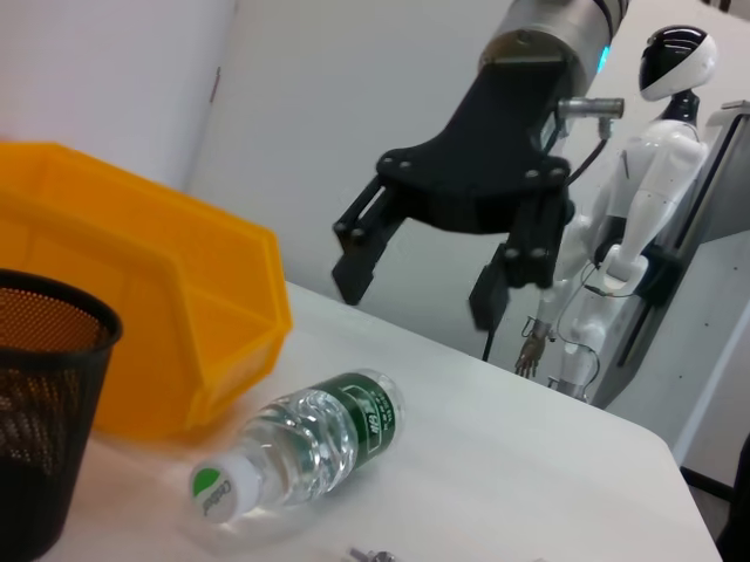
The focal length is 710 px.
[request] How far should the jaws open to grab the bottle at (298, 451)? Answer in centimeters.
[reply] 5.9 centimeters
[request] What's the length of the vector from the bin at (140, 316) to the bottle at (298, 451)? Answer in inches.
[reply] 4.4 inches
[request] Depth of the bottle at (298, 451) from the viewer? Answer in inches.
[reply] 14.9 inches
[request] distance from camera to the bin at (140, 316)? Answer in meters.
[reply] 0.385 meters
